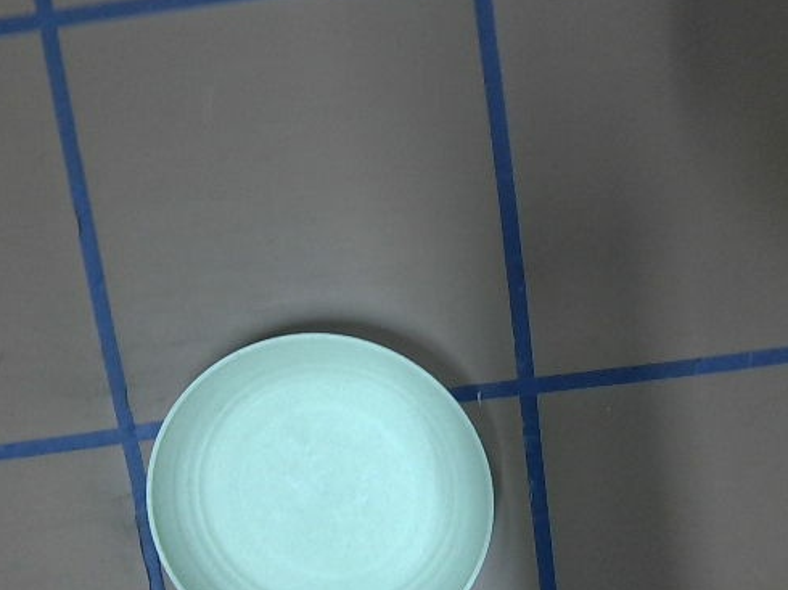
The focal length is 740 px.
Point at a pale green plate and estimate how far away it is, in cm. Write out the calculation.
Location: (320, 489)
Edges: (165, 424), (477, 572)
Size in pixels = √((477 - 165)² + (572 - 424)²) = 345 px
True size ≈ 19.9 cm
Distance = focal length · true size / size in pixels = 740 · 19.9 / 345 = 42.7 cm
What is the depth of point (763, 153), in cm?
41.7
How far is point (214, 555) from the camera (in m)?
0.45
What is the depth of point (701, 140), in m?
0.42
